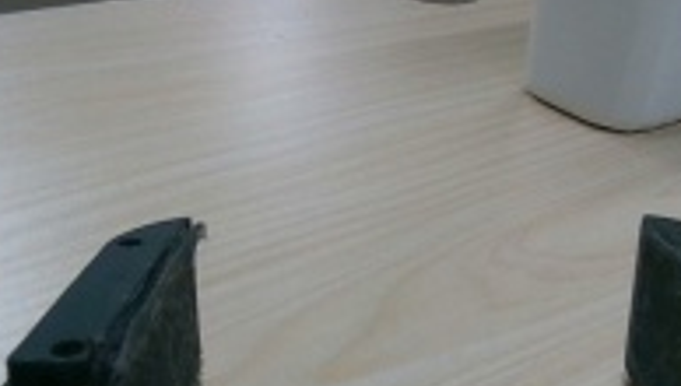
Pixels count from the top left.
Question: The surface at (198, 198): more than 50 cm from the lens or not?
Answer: no

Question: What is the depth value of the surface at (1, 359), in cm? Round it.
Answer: 19 cm

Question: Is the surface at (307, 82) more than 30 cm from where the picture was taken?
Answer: yes

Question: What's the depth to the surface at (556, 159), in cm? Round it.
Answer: 30 cm

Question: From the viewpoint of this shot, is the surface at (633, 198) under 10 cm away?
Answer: no

